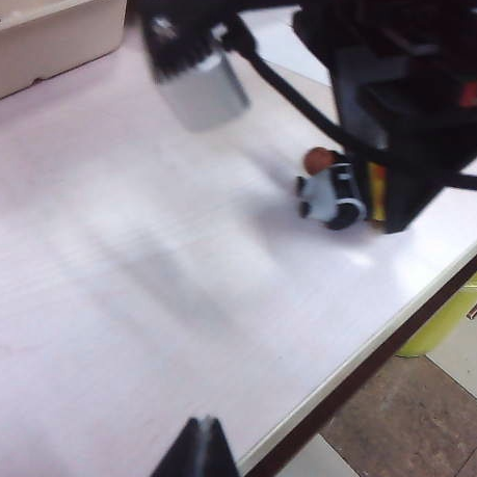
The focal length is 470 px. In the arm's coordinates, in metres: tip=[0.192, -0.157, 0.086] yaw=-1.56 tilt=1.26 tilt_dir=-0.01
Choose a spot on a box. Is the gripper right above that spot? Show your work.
Box: at (14, 52)
Spot straight below the gripper: below the image
Gap right in the image ≈ -0.120 m
Gap up in the image ≈ 0.212 m
Image right, in the arm's axes = (cos(yaw), sin(yaw)) = (cos(-1.56), sin(-1.56)) = (0.011, -1.000)
Image up, in the arm's axes = (-sin(yaw), cos(yaw)) = (1.000, 0.011)
Move = gap right * image right + gap up * image up = -0.120 * (0.011, -1.000) + 0.212 * (1.000, 0.011) = (0.211, 0.122) m
Goal = tip + move = (0.192, -0.157) + (0.211, 0.122) = (0.403, -0.035) m
Distance to move = sqrt(0.211^2 + 0.122^2) = 0.244 m
Lined up (within 0.02 m)? 0.244 >= 0.02, so no
